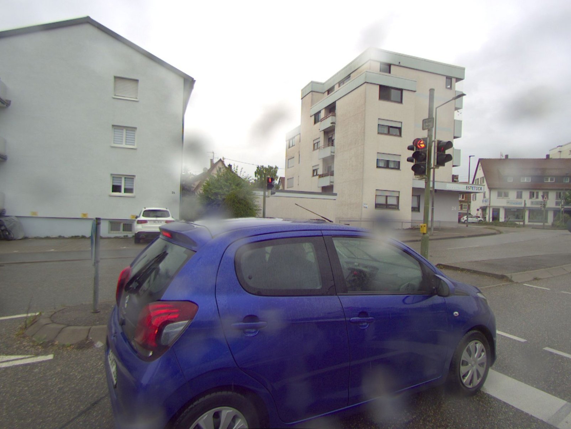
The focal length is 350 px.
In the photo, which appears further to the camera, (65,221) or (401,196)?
(401,196)

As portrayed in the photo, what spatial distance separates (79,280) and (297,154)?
33.6 metres

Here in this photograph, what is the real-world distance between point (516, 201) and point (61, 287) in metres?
75.2

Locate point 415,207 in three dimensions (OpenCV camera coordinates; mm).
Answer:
(12339, -617, 33725)

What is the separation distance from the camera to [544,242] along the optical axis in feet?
44.4

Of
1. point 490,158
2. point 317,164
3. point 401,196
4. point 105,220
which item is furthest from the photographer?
point 490,158

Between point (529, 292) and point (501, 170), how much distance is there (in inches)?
2898

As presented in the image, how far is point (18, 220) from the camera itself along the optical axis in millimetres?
17577

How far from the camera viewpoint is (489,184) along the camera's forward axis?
2703 inches

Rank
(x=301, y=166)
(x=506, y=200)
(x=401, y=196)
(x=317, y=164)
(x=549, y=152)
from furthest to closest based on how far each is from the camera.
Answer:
(x=549, y=152) → (x=506, y=200) → (x=301, y=166) → (x=317, y=164) → (x=401, y=196)

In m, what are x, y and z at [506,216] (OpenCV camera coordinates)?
(39.22, 0.32, 63.53)

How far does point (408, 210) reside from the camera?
31.2 meters

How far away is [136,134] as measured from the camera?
19778 mm

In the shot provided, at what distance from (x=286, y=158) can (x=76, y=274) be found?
3639 centimetres

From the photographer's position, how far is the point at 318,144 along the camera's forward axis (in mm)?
36450

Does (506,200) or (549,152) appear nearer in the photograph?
(506,200)

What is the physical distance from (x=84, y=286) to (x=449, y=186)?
3056 cm

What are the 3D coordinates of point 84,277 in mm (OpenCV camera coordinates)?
(-10962, 3283, 18832)

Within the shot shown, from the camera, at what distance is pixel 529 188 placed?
68021mm

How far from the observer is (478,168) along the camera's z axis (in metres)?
73.8

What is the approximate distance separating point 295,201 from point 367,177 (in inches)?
454

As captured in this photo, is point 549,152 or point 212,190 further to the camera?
point 549,152

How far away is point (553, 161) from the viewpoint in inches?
2790
